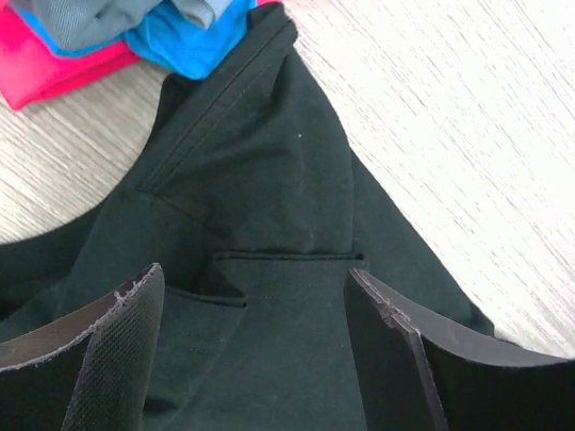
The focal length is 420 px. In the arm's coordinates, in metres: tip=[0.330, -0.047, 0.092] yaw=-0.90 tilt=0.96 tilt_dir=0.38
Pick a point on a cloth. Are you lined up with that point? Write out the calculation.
Cloth: at (252, 399)
Where the gripper would land if lowered straight down: (215, 270)
Error right in the picture ≈ 0.024 m
Error up in the picture ≈ -0.070 m
Picture right, in the arm's axes = (cos(yaw), sin(yaw)) = (cos(-0.90), sin(-0.90)) = (0.622, -0.783)
Picture up, in the arm's axes = (-sin(yaw), cos(yaw)) = (0.783, 0.622)
Move = error right × picture right + error up × picture up = 0.024 × (0.622, -0.783) + (-0.070) × (0.783, 0.622) = (-0.040, -0.062) m
Goal = tip + move = (0.330, -0.047) + (-0.040, -0.062) = (0.290, -0.109) m
Length of the move = √((-0.040)² + (-0.062)²) = 0.074 m
Lined up (within 0.02 m)? 0.074 ≥ 0.02, so no
